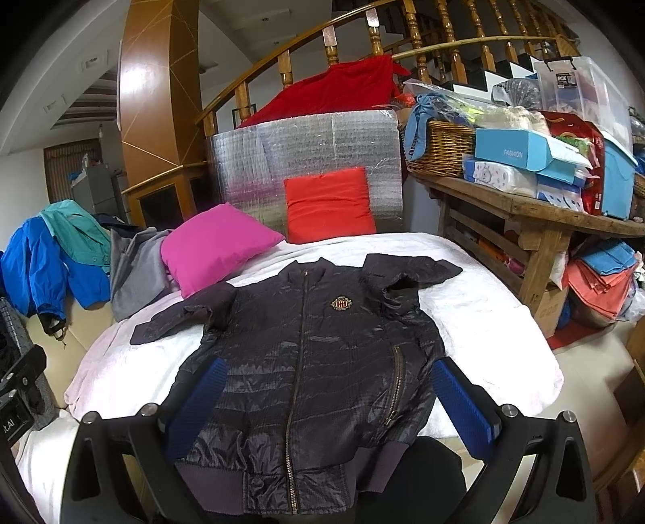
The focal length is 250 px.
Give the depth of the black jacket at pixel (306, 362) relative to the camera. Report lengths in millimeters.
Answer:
It's roughly 412 millimeters from the lens.
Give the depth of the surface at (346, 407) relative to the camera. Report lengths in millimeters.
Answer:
It's roughly 304 millimeters from the lens.
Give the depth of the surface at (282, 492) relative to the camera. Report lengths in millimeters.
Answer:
It's roughly 219 millimeters from the lens.
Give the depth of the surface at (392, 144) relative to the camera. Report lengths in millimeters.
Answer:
It's roughly 1058 millimeters from the lens.
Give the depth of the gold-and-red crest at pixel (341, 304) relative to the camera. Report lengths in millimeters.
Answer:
It's roughly 570 millimeters from the lens.
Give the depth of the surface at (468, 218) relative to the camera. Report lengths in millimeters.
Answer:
It's roughly 1007 millimeters from the lens.
